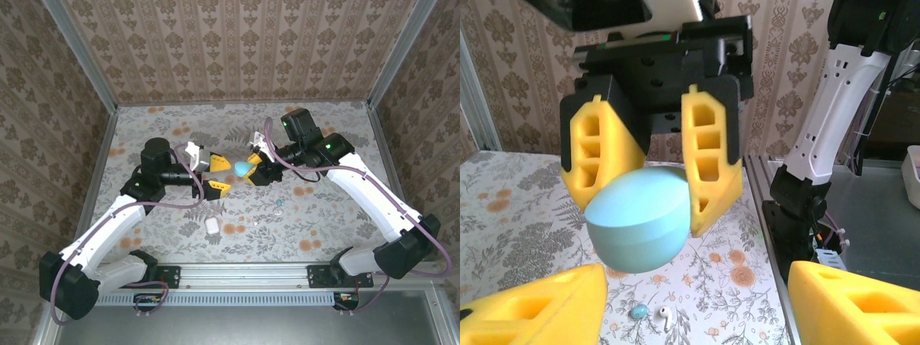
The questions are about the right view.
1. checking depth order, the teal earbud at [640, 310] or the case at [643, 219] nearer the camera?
the case
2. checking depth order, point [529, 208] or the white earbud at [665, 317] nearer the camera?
the white earbud at [665, 317]
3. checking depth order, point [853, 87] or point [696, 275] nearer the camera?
point [853, 87]
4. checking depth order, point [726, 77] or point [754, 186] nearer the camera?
point [726, 77]
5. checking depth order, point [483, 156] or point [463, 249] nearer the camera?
point [463, 249]
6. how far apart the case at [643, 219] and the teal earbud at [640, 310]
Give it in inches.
13.4 inches
